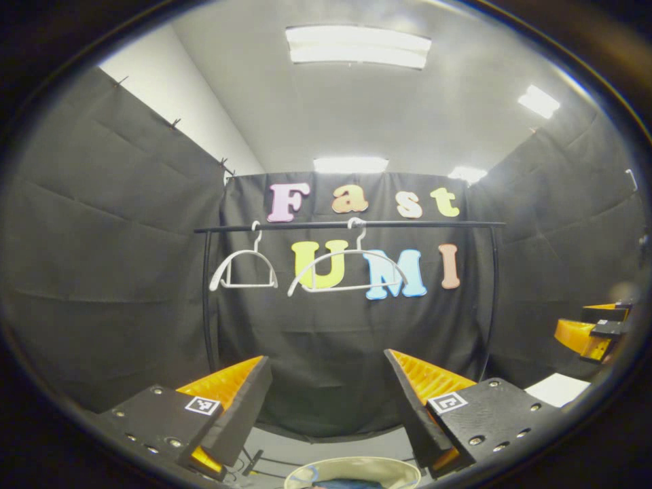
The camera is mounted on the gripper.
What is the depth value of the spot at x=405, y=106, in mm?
1714
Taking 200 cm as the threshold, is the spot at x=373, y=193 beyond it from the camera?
no
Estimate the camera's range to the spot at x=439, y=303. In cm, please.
108.9
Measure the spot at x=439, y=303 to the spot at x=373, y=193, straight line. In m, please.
0.916
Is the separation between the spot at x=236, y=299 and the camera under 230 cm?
yes
